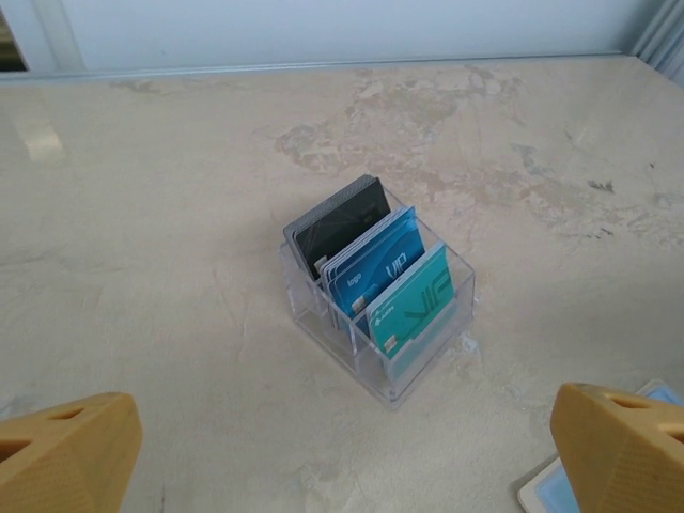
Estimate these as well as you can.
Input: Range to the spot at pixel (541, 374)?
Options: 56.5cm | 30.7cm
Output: 30.7cm
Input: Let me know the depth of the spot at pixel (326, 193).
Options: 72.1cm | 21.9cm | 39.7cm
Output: 39.7cm
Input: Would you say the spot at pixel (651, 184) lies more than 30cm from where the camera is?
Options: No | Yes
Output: Yes
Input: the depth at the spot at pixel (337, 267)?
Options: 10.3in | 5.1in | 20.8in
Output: 10.3in
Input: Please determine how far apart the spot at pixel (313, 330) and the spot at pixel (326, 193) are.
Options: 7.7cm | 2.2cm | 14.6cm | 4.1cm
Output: 14.6cm
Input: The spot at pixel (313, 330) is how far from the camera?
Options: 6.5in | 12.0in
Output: 12.0in
